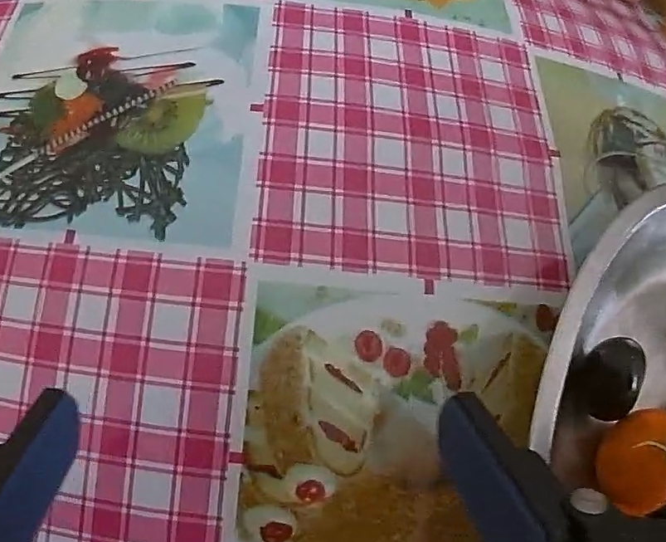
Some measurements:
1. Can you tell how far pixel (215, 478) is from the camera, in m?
0.143
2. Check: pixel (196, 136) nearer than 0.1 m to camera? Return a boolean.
False
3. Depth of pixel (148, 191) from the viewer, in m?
0.168
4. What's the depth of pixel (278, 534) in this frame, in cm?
14.0
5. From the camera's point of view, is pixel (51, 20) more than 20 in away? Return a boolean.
False
